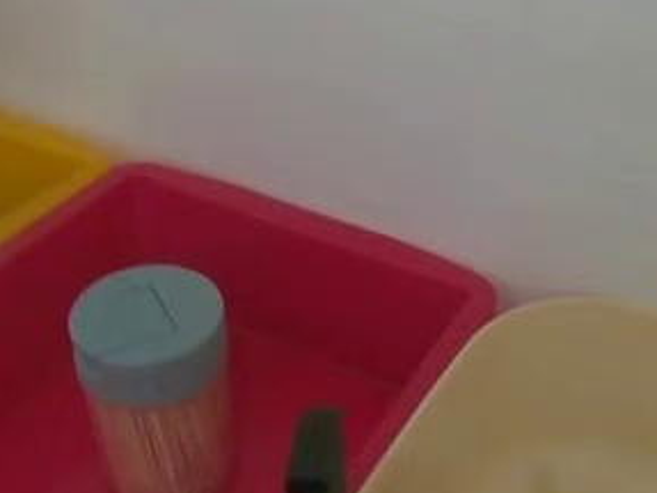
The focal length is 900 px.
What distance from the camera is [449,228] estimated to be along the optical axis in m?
0.374

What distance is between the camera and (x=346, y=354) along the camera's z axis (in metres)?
0.395

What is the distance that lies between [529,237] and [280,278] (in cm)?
10.8

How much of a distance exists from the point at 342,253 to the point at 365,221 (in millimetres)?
27

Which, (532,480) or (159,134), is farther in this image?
(159,134)

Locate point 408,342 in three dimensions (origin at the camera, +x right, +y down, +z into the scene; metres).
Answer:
(0.034, 0.040, 0.374)

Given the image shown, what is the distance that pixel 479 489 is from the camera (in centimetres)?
33.6

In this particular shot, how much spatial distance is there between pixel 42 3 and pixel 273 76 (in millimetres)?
117

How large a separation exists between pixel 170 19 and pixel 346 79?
8.2 centimetres

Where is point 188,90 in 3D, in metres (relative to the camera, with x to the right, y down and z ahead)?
(-0.059, -0.068, 0.404)

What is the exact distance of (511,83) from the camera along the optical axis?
32.6 cm

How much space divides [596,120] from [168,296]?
16.2cm

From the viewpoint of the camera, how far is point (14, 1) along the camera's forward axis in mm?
429

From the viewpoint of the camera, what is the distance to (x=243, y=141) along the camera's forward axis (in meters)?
0.405

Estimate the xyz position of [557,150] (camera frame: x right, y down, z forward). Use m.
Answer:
(0.086, -0.036, 0.330)

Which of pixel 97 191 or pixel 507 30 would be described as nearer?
pixel 507 30

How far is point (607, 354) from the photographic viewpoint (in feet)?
1.068

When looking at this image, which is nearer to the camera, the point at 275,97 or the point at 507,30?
the point at 507,30

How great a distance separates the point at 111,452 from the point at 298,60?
16.5cm

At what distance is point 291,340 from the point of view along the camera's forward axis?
1.337 feet

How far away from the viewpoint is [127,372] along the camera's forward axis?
0.977 feet
